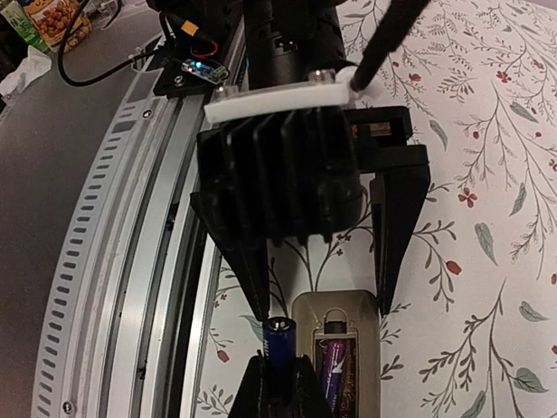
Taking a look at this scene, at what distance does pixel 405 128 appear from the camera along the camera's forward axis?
0.12 metres

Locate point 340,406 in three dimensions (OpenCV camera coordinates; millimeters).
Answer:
(33, 105, 138)

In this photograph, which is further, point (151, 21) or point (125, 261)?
point (151, 21)

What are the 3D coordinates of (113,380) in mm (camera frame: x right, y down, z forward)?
(-118, 122, 175)

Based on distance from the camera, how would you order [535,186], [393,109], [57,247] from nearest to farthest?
[393,109] < [535,186] < [57,247]

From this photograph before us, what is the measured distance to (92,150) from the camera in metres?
0.28

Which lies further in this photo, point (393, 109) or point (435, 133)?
point (435, 133)

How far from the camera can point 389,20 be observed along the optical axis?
0.166ft

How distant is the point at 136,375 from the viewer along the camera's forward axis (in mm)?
179

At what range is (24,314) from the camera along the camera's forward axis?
0.683 feet

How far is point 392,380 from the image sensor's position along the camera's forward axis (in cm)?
15.1

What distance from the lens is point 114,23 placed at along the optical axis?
0.44 meters

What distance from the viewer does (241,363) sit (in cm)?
17.1

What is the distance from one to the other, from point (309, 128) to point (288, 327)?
5.7cm

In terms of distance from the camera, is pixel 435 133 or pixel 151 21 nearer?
pixel 435 133

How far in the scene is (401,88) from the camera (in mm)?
247

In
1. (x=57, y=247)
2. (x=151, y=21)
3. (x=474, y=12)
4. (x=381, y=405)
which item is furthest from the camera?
(x=151, y=21)

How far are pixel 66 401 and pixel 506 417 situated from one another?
30.9 centimetres

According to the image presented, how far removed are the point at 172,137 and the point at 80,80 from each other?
25.6 centimetres

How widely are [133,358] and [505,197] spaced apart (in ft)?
0.96

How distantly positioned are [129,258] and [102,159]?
0.390 feet

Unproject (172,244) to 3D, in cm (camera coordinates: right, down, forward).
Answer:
(-7.8, 2.6, 21.5)

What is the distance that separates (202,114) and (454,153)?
219 millimetres
